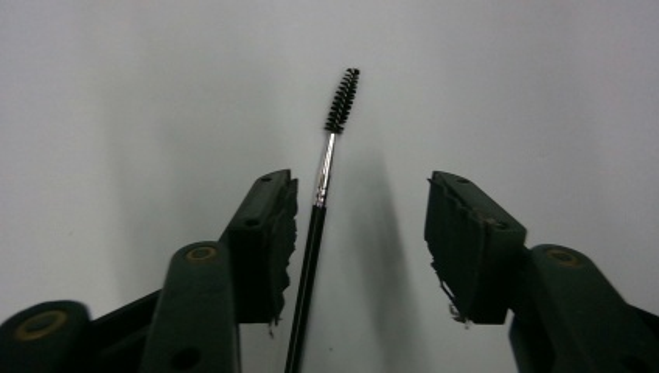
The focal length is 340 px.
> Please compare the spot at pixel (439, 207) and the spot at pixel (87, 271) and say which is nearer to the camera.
the spot at pixel (439, 207)
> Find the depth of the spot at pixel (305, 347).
around 14.3 cm
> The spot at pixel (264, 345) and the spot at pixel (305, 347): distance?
around 1.7 cm
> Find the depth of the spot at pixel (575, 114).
around 13.6 cm
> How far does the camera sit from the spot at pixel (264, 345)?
around 14.3 cm
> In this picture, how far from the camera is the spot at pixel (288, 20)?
around 14.1 cm
